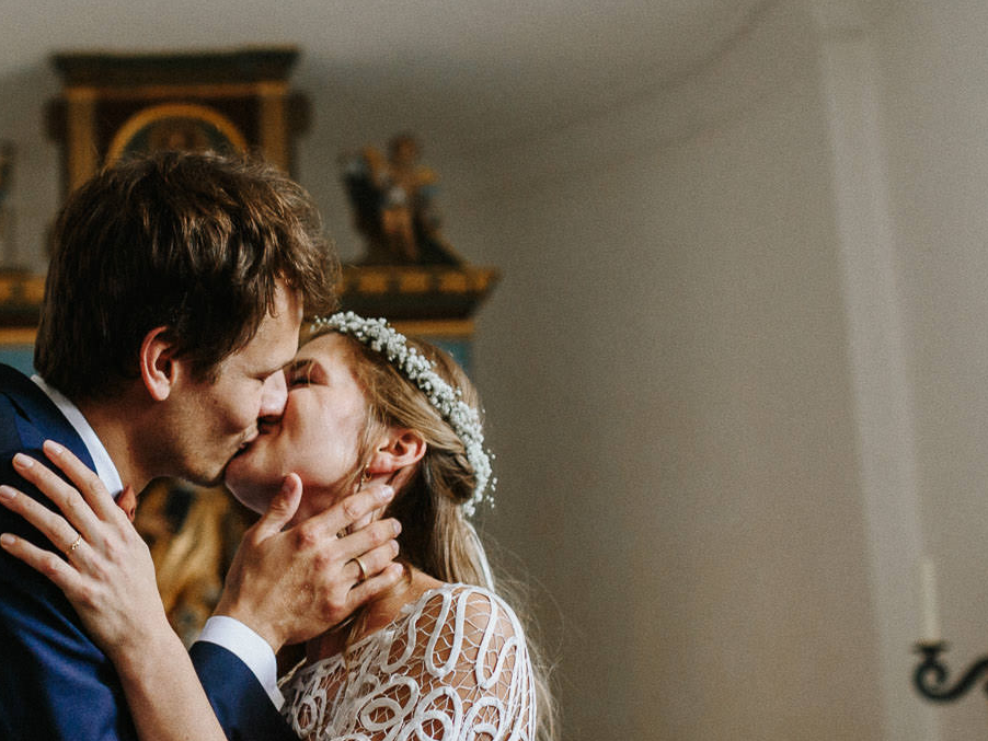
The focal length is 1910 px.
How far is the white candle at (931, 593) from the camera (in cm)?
555.9
